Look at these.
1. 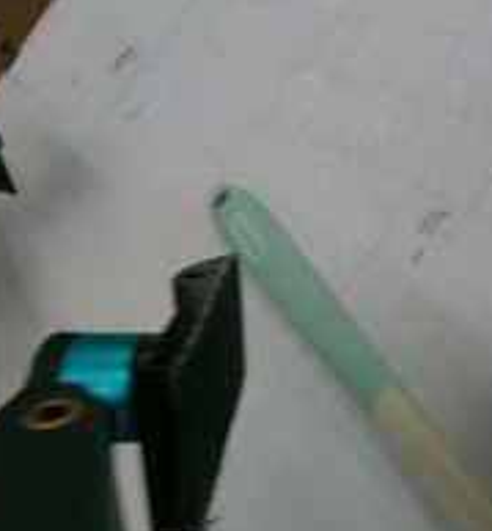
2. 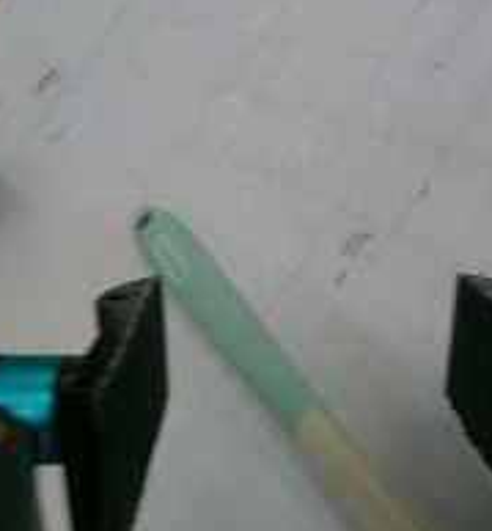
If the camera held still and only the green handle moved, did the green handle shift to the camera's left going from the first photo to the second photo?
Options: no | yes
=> yes
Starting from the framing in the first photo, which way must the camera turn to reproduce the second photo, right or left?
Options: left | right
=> right
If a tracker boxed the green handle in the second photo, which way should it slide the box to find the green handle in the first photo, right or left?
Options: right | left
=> right
